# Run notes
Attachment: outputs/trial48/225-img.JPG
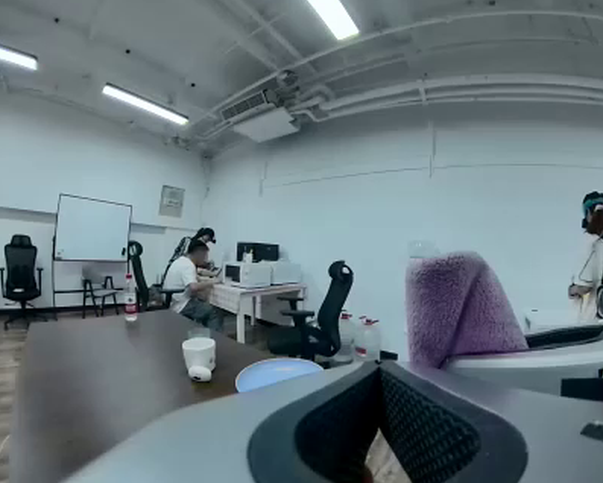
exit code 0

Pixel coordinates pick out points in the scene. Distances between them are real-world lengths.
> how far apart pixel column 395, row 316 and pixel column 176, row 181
15.9 feet
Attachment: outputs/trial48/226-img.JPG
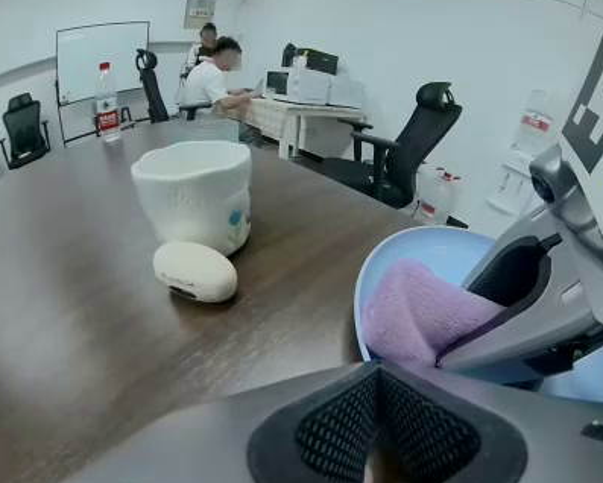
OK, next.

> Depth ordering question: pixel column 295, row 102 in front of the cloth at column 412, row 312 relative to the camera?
no
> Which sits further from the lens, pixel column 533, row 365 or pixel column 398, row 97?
pixel column 398, row 97
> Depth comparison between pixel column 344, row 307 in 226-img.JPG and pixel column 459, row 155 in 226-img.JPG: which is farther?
pixel column 459, row 155 in 226-img.JPG
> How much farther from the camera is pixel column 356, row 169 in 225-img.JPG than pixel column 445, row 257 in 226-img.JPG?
9.0 feet
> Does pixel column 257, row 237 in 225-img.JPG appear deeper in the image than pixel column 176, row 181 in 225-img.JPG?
no
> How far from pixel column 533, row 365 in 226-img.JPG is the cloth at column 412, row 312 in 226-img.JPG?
0.2 feet
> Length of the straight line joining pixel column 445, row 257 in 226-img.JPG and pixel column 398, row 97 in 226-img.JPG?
7.6 feet
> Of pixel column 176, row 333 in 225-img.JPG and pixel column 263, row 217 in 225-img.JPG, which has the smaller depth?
pixel column 176, row 333 in 225-img.JPG
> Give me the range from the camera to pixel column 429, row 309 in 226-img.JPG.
0.4 feet
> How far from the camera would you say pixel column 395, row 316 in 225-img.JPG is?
7.5 feet
